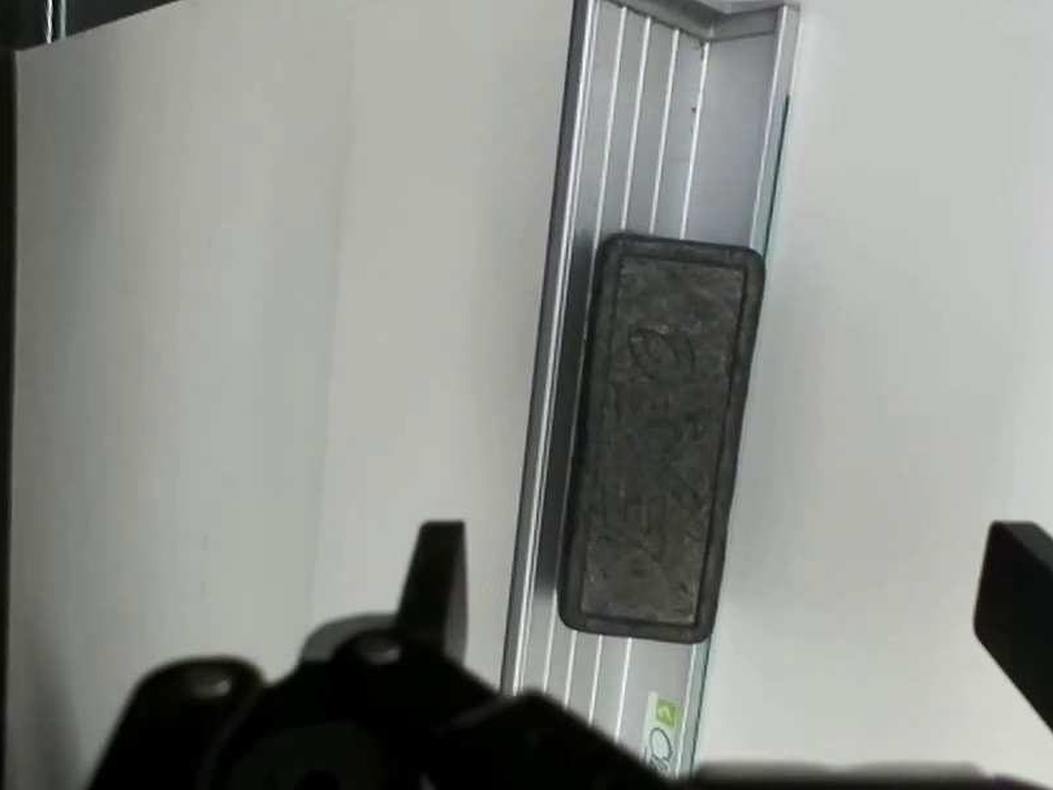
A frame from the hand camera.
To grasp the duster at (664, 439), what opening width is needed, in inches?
2.2in wide.

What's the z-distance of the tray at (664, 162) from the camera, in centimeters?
Approximately 33.5cm.

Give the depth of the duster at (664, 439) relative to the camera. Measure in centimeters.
31.5cm or so.

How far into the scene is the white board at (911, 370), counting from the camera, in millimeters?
About 314mm from the camera.

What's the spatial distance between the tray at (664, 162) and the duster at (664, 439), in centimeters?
That's roughly 10.0cm.

